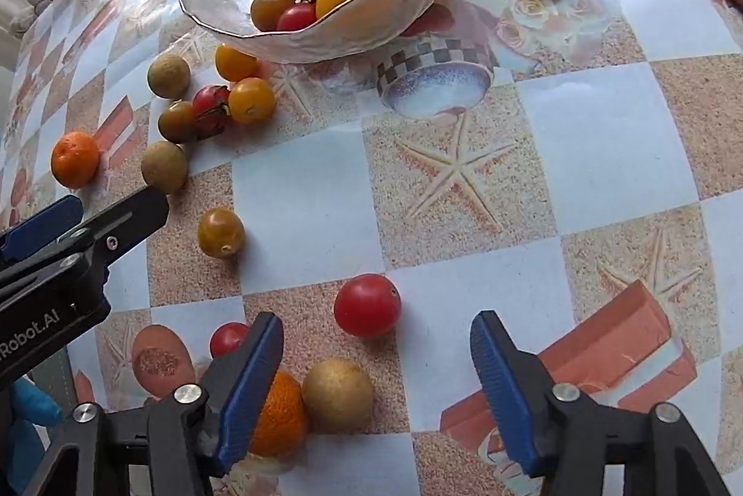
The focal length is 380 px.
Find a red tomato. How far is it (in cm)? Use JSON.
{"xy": [366, 302], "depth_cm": 12.1}
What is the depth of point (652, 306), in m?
0.109
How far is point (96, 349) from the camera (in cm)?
18.5
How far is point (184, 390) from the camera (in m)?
0.071
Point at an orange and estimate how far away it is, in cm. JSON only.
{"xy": [278, 416], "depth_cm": 11.5}
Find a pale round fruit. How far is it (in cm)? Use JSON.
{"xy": [336, 394], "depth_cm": 11.6}
